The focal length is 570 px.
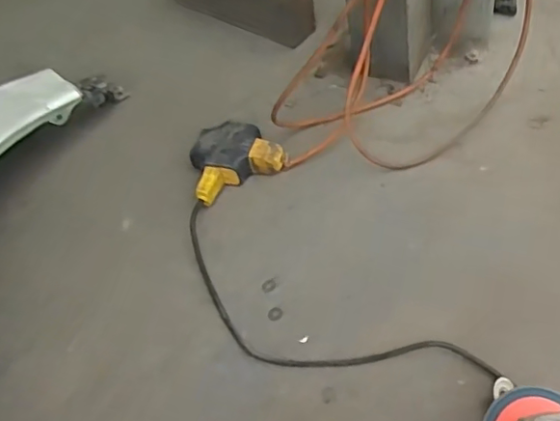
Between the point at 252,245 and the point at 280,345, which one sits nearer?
the point at 280,345

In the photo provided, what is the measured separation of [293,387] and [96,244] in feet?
1.09

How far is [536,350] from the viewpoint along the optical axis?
2.046 feet

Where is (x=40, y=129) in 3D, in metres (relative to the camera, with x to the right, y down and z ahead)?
(-0.327, -0.114, 0.879)

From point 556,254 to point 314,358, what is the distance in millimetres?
331

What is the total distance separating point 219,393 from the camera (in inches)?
26.45

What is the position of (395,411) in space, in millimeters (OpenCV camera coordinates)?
(126, 218, 615)

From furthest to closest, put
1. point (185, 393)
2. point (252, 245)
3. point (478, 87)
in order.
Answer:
point (478, 87) > point (252, 245) > point (185, 393)

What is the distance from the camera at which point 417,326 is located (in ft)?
2.20

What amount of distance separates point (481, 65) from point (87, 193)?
62.9cm

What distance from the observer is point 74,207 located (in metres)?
0.84

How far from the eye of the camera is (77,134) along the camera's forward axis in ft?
2.96

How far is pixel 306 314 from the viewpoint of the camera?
2.306 feet

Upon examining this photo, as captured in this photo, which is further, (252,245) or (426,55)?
(426,55)

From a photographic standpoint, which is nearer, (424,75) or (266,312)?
(266,312)

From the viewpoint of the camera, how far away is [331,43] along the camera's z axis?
995 mm

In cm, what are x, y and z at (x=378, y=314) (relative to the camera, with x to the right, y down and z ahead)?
(12.0, 12.5, 68.6)

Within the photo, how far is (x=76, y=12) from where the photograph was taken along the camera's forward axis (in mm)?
1286

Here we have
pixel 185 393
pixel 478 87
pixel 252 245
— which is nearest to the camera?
pixel 185 393

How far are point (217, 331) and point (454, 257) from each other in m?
0.30

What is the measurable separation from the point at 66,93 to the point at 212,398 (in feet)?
1.68

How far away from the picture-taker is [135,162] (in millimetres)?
900

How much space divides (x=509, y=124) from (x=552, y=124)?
2.58 inches
